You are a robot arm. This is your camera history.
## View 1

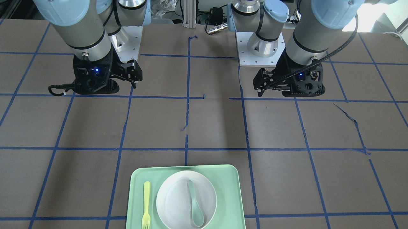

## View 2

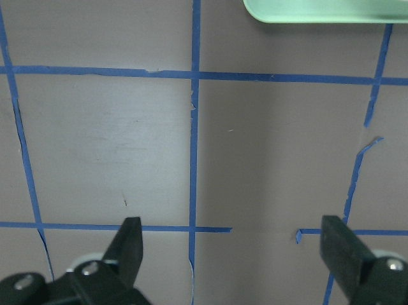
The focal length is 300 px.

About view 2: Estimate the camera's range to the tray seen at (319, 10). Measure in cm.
I'd estimate 36.5 centimeters.
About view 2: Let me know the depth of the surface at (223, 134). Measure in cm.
It's 41.6 centimeters away.
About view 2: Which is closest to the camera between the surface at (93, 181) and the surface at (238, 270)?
The surface at (93, 181) is closest.
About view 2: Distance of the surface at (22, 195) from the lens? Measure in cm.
Depth: 43.8 centimeters.
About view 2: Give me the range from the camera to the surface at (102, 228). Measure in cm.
Somewhere near 46.2 centimeters.
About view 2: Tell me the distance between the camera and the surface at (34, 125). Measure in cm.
40.2 centimeters.
